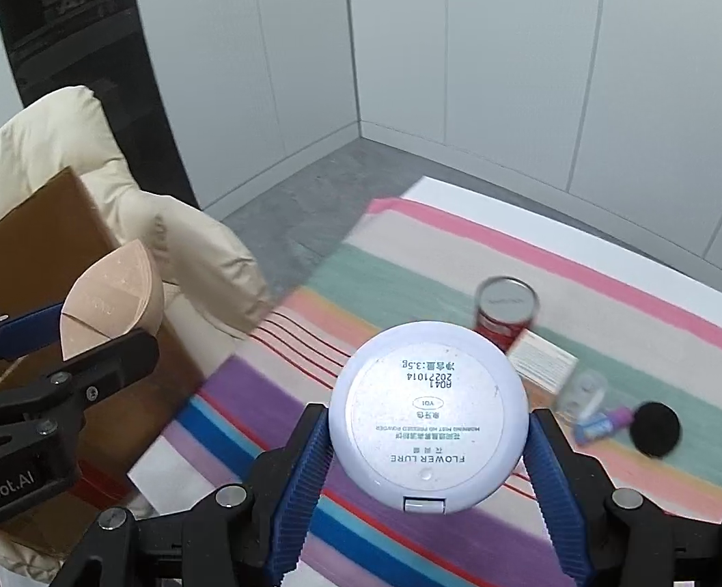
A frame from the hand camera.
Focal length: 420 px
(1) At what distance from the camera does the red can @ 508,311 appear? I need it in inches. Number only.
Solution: 13.5
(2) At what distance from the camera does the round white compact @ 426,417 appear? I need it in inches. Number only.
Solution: 4.2
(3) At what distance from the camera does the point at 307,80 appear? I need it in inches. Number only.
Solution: 53.8
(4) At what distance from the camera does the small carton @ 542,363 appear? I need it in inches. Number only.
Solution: 12.3
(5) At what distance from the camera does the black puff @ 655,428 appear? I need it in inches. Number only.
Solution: 11.4
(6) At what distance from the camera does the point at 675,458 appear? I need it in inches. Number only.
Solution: 10.8
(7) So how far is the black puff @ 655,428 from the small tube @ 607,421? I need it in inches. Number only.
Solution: 2.0
